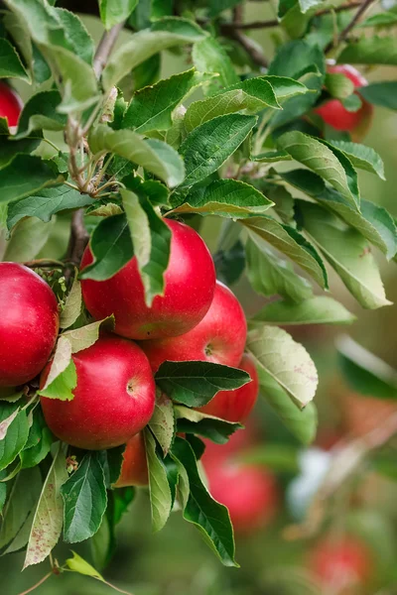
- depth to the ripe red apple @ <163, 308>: 0.600 m
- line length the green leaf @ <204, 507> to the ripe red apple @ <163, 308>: 0.130 m
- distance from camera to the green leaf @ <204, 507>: 0.652 m
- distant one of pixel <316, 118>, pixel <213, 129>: pixel <316, 118>
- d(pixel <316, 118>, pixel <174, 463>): 0.287 m
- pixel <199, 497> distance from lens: 0.656 m
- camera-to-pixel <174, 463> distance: 0.644 m
